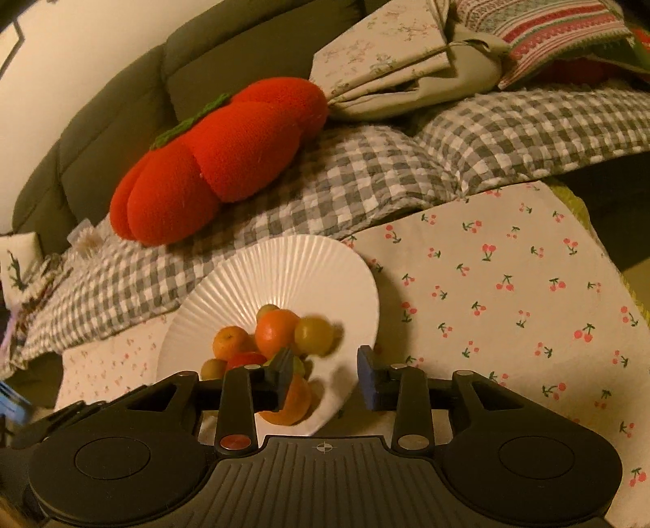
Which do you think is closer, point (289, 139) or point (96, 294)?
point (289, 139)

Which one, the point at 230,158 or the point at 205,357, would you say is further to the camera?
the point at 230,158

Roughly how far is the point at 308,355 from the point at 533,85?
1.565 feet

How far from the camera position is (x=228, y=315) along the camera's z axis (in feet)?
0.948

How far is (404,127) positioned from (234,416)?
0.492 meters

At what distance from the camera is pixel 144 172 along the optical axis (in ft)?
1.048

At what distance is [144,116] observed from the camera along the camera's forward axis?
67.5 cm

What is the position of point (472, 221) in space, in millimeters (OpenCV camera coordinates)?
(131, -53, 247)

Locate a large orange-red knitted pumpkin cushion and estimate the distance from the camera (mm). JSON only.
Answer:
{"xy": [211, 163], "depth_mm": 291}

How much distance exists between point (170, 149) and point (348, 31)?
0.429 meters

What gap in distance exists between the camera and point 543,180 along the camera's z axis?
0.872 feet

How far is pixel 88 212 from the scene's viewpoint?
830 mm

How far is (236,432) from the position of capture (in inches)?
2.38

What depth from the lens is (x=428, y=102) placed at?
362 mm

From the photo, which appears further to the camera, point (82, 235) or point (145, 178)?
point (82, 235)

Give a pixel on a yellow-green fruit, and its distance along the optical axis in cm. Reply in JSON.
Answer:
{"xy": [314, 335], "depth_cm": 21.3}

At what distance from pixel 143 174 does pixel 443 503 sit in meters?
0.414

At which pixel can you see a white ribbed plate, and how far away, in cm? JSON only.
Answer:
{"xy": [293, 264], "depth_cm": 28.2}

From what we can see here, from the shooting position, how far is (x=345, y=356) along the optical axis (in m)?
0.197

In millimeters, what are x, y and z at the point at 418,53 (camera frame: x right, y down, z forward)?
(126, -308, 312)
